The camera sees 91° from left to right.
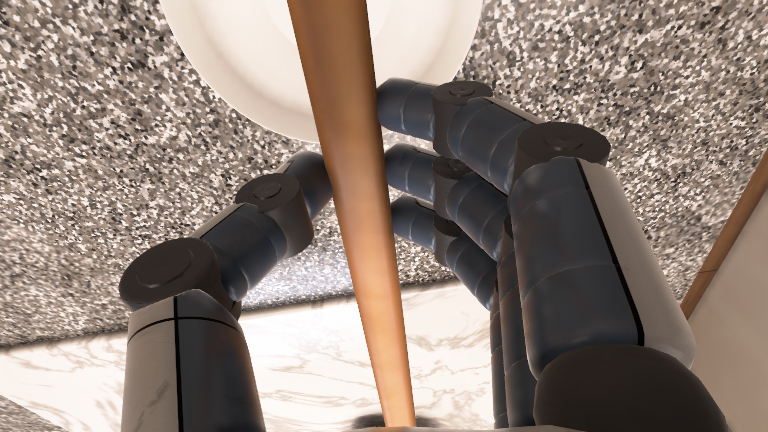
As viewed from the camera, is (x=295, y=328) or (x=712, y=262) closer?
(x=295, y=328)

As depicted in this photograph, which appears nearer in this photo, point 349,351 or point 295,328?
point 295,328

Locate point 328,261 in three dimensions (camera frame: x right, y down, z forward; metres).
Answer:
(-0.084, 0.069, 0.573)

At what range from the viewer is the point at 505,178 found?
8.3 centimetres

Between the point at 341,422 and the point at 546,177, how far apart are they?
99.1 cm

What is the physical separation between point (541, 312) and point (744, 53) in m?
0.535

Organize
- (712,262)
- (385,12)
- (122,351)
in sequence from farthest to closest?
(712,262), (122,351), (385,12)

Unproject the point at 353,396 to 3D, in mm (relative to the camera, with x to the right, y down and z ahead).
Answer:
(-67, 395, 826)

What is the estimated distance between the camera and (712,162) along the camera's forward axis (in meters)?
0.490

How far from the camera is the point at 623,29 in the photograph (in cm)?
37.8

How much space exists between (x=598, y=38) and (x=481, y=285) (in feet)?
1.263

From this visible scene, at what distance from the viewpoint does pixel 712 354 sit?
1.932m

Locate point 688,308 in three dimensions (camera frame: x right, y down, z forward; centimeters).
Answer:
(162.7, 49.4, 201.5)

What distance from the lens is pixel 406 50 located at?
367mm

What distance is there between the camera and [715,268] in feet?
5.931

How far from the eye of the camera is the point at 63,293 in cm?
58.9

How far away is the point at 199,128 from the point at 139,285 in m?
0.388

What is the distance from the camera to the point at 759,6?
1.217ft

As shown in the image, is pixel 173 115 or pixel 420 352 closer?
pixel 173 115

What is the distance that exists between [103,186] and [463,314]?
55.6cm

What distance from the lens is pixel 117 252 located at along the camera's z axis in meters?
0.539

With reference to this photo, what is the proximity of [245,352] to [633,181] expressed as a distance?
1.844ft

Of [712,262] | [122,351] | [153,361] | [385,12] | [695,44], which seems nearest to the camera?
[153,361]
